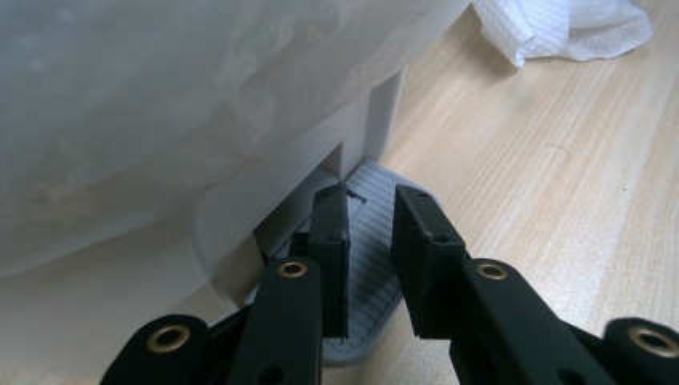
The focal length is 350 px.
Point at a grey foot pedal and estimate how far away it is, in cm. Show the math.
Pixel: (370, 183)
Edges: (356, 361), (383, 168)
Size in the image = √((383 − 356)² + (361 − 168)²) = 195 px
True size ≈ 6.1 cm
Depth = focal length × true size / size in the image = 350 × 6.1 / 195 = 10.9 cm
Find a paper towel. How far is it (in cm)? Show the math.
Pixel: (578, 29)
Edges: (482, 33), (652, 33)
Size in the image = 652 − 482 = 170 px
True size ≈ 9.9 cm
Depth = focal length × true size / size in the image = 350 × 9.9 / 170 = 20.4 cm
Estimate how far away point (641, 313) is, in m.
0.111
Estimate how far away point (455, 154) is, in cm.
15.3
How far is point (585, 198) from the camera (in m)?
0.138
